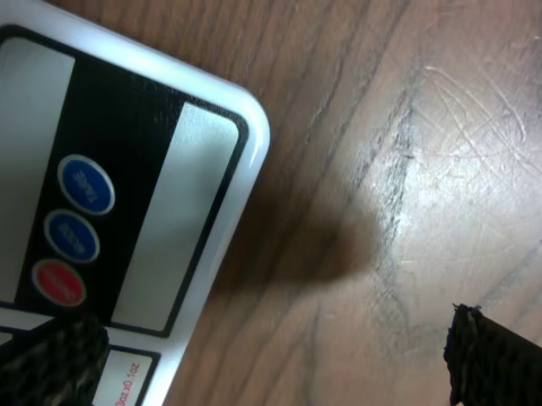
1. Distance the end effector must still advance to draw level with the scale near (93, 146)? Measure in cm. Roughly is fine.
1 cm in the pointing direction.
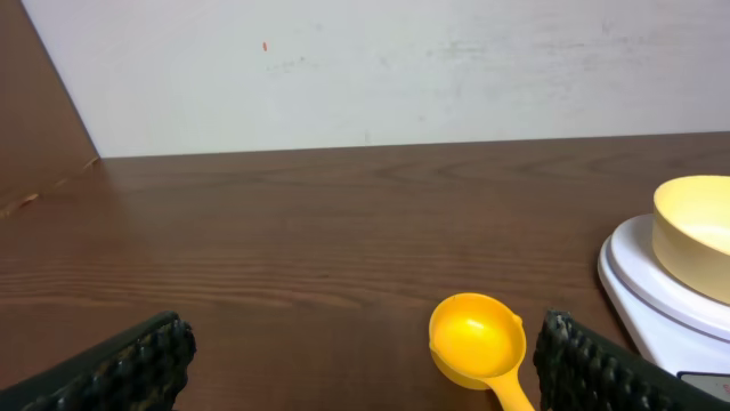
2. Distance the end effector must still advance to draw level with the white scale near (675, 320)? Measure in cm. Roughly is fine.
12 cm in the pointing direction.
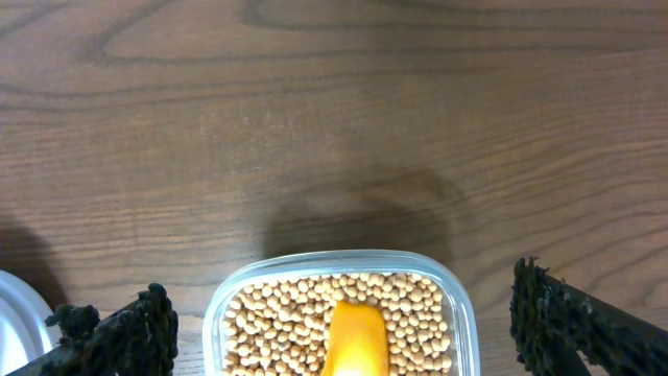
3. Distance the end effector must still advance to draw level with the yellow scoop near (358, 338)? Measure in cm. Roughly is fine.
7 cm in the pointing direction.
